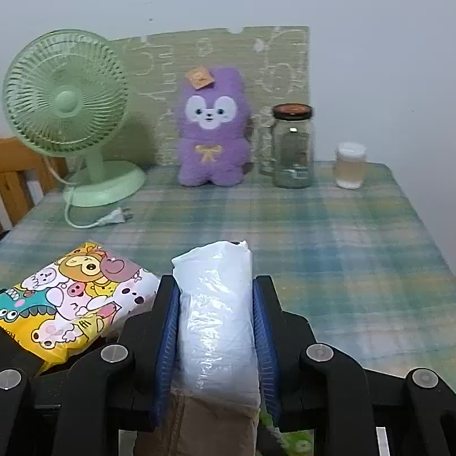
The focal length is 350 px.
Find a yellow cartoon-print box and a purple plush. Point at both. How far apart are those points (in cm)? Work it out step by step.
Yellow cartoon-print box: at (83, 295), depth ≈ 11.6 cm
Purple plush: at (212, 116), depth ≈ 61.2 cm
Difference in the image plane ≈ 18.6 cm
Depth difference = 61.2 - 11.6 = 49.6 cm
Total distance = √(difference in the image plane² + depth difference²) = √(18.6² + 49.6²) = 53.0 cm
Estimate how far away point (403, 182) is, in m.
0.708
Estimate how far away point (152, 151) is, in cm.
75.4
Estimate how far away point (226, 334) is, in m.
0.100
